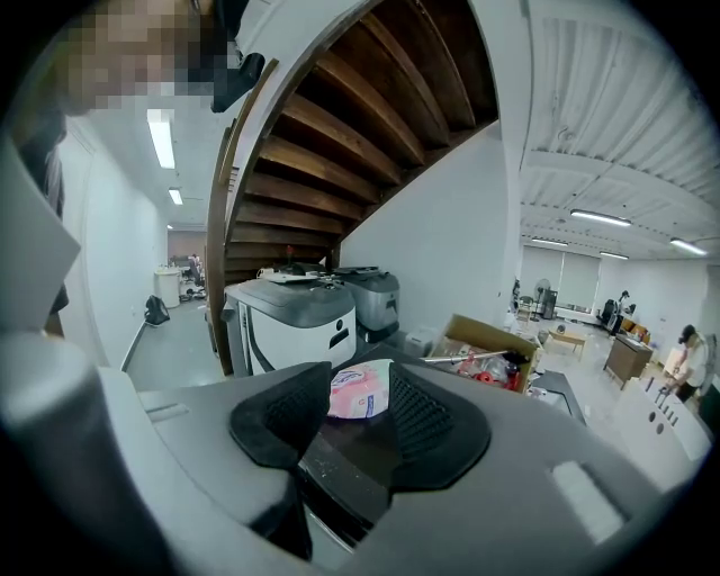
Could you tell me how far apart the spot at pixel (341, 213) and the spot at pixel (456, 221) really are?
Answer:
40 inches.
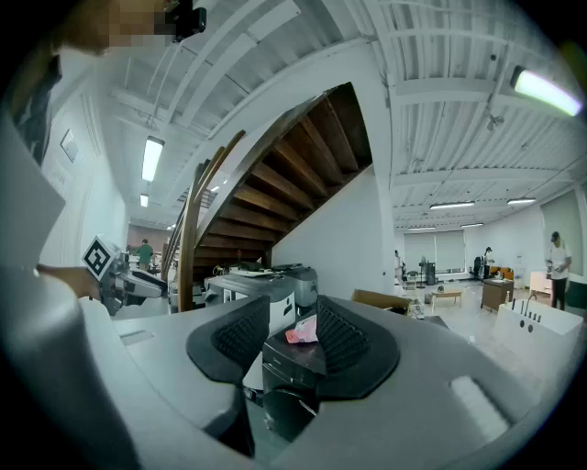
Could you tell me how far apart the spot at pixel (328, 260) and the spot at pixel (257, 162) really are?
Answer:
58 inches.
